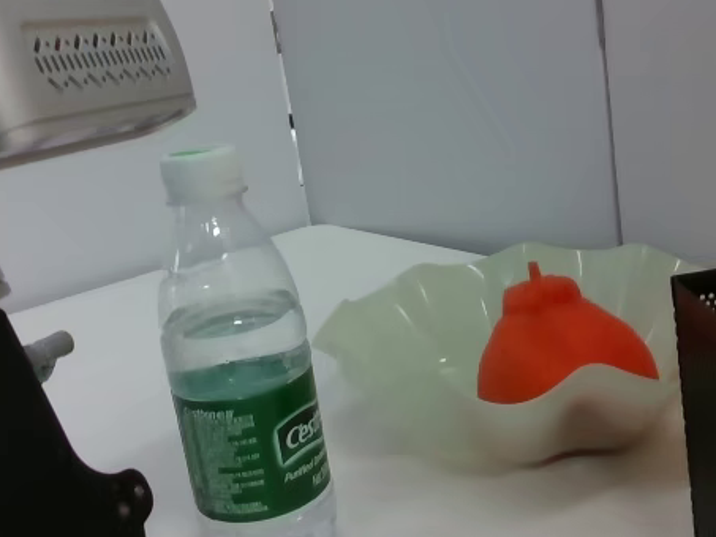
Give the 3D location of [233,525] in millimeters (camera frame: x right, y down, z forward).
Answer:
(-51, 104, 395)

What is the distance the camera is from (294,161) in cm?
101.3

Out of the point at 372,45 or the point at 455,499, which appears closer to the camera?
the point at 455,499

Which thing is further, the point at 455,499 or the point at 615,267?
the point at 615,267

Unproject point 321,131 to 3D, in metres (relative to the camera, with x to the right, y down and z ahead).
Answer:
(-0.037, -0.139, 0.968)

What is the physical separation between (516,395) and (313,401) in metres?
0.103

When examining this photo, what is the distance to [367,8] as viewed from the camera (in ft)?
2.783

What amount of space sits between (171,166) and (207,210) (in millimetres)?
23

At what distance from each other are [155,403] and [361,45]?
412mm

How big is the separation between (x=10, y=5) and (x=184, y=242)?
0.132 metres

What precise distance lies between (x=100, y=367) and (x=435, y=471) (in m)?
0.319

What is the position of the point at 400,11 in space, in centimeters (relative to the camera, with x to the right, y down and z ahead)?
(3.7, -22.0, 81.4)

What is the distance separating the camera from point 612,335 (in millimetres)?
454

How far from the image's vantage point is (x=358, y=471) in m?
0.483

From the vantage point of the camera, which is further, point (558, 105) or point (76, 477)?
point (558, 105)

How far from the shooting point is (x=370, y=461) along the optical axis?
490 millimetres

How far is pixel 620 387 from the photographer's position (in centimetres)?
41.5

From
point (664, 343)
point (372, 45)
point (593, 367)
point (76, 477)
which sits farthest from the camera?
point (372, 45)

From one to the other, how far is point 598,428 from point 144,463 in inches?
9.72

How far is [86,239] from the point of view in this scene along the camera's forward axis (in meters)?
0.909

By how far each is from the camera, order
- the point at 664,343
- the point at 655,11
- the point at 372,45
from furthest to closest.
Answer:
the point at 372,45
the point at 655,11
the point at 664,343

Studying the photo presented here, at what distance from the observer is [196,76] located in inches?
36.82

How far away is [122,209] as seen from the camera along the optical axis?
922 mm
